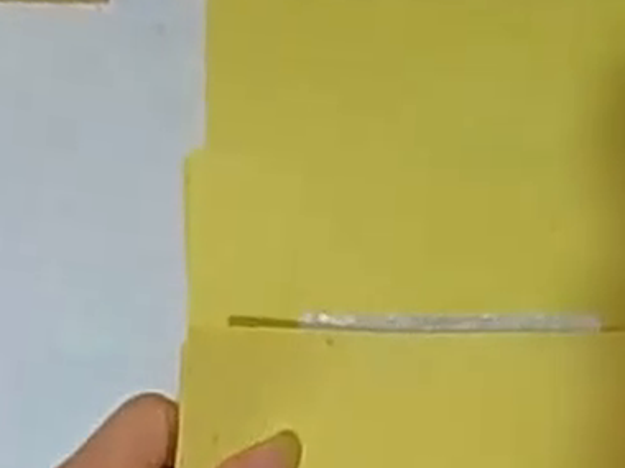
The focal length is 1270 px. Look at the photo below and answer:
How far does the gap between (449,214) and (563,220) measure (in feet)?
0.110

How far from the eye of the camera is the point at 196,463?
13.37 inches

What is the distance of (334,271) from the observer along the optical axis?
378 millimetres

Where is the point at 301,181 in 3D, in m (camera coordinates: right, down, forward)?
(-0.003, -0.015, 0.379)

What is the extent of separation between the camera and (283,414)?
0.350 metres

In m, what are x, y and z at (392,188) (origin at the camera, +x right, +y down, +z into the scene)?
(0.024, -0.014, 0.379)

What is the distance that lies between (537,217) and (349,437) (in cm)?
8.6

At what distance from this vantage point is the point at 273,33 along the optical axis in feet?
1.291

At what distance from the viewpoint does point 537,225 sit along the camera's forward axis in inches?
14.68

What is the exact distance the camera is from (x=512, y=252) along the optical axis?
37.3 centimetres

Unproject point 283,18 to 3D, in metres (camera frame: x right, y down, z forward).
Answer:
(-0.008, -0.065, 0.396)

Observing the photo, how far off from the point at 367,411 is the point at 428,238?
5.7 cm

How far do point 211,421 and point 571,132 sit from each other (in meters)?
0.136

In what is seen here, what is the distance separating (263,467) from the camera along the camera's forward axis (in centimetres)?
34.2

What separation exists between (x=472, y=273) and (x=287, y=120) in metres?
0.071

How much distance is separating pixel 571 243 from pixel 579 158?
2.6 cm

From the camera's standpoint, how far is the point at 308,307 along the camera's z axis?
14.85 inches

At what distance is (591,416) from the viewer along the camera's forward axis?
342 mm
